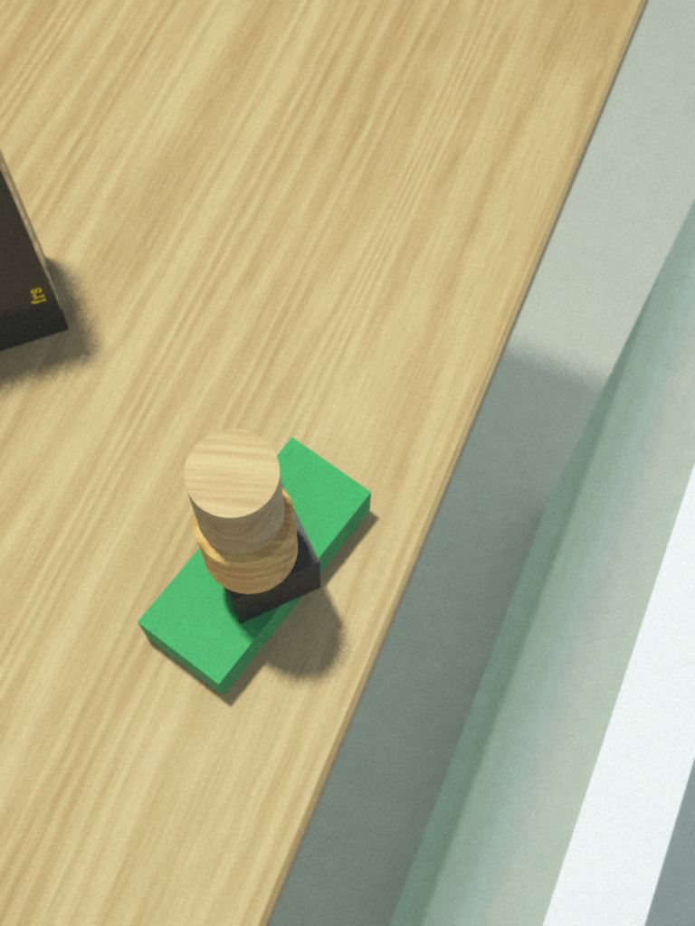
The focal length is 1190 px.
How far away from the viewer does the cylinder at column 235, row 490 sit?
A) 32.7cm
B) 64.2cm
A
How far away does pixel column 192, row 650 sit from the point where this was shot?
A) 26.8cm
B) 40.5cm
B
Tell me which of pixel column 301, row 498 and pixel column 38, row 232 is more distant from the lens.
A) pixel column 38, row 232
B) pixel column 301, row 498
A
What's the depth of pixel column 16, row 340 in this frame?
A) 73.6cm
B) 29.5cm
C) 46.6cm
C
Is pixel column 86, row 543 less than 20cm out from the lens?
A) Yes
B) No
B
